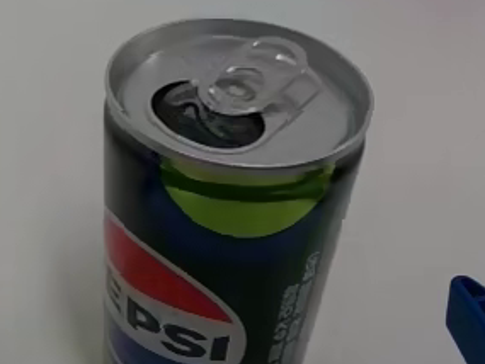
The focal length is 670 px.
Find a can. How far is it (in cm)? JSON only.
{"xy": [230, 249], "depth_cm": 12.2}
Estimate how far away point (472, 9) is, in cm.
40.6
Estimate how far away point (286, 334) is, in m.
0.14
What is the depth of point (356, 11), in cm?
39.3
